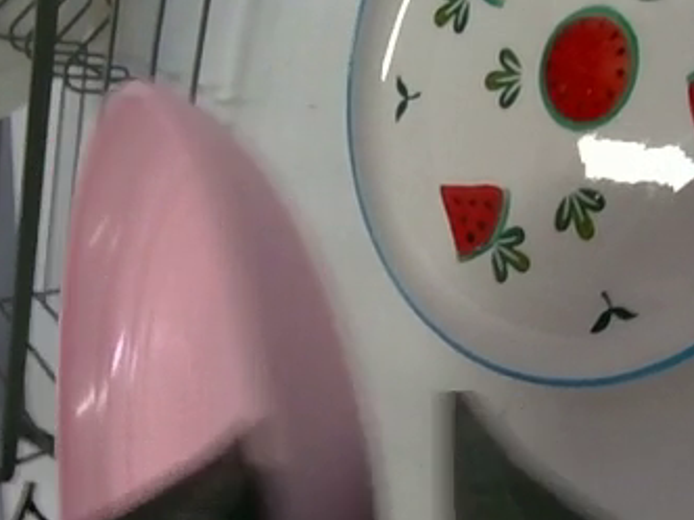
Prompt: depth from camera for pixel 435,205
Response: The depth of pixel 435,205 is 0.334 metres.

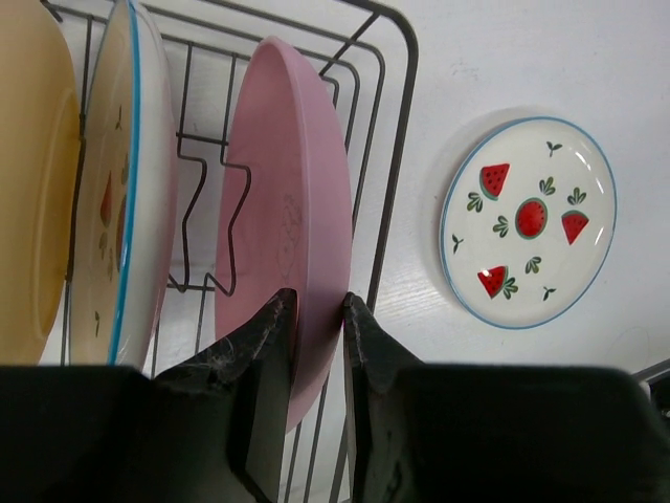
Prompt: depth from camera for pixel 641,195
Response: The depth of pixel 641,195 is 0.454 metres.

